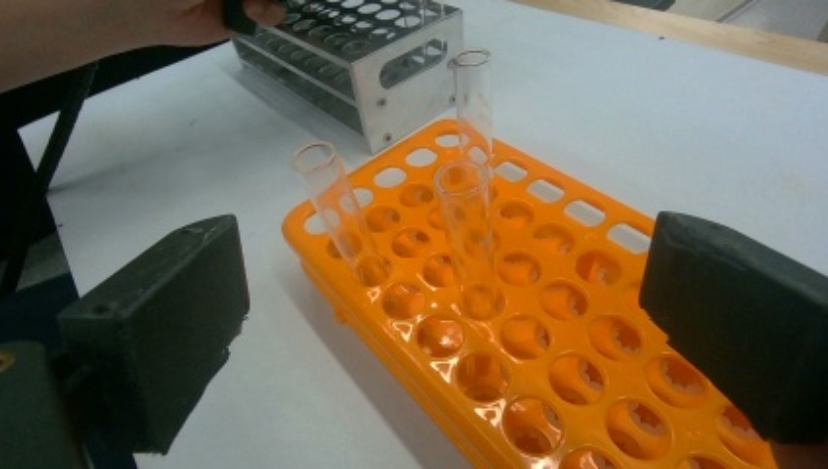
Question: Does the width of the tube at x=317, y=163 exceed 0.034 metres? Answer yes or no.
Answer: no

